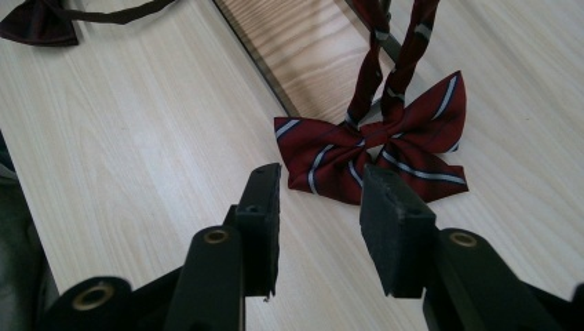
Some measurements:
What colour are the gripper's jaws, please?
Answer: Black
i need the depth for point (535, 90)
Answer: approx. 23.4 centimetres
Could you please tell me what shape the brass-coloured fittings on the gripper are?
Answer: Round, like rings
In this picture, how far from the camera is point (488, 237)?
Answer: approx. 21.8 centimetres
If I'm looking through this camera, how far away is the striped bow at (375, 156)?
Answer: approx. 21.7 centimetres
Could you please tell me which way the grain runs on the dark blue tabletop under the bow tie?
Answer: The tabletop isn't dark blue; it is a pale, light wood colour.
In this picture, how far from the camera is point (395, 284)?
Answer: approx. 7.7 centimetres
